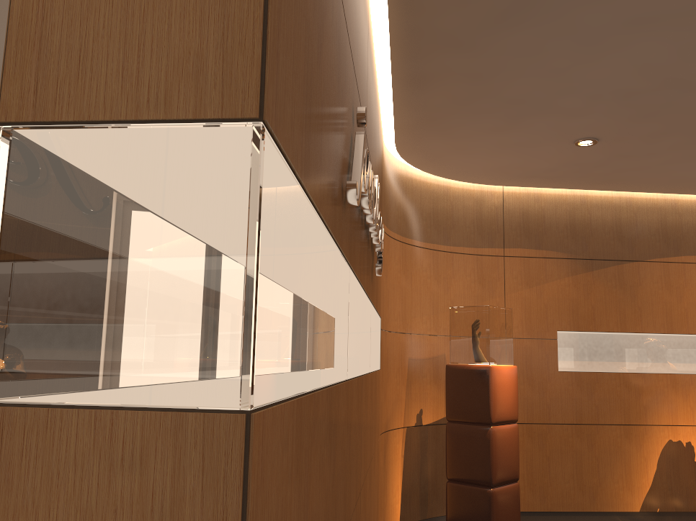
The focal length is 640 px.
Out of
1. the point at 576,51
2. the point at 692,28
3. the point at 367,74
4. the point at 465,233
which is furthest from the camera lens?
the point at 465,233

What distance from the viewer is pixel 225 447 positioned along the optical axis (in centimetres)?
83

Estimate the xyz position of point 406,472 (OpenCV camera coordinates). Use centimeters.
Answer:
(51, 187, 564)

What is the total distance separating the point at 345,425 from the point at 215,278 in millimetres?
1372

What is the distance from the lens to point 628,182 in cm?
633

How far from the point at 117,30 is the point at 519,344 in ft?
19.6

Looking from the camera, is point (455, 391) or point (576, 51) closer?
point (576, 51)

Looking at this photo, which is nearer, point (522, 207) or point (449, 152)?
point (449, 152)

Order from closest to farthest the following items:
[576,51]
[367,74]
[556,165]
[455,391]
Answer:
[367,74], [576,51], [455,391], [556,165]

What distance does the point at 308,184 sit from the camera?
129 centimetres

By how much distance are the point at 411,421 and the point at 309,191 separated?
478 cm

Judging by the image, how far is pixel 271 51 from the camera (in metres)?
0.94

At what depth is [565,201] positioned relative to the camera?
6.69m

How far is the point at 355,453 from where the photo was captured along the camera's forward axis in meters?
2.57

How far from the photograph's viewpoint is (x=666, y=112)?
457 cm

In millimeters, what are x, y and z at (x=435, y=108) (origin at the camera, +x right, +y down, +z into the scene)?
(626, -1089, 4573)

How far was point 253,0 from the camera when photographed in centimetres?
93

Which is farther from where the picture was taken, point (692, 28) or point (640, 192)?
point (640, 192)

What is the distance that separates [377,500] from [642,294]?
375 cm

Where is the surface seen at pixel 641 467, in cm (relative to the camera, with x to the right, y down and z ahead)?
(291, 205, 635)

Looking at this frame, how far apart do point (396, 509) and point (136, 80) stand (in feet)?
17.0

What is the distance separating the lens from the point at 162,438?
2.77ft

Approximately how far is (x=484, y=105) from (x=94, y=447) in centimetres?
411
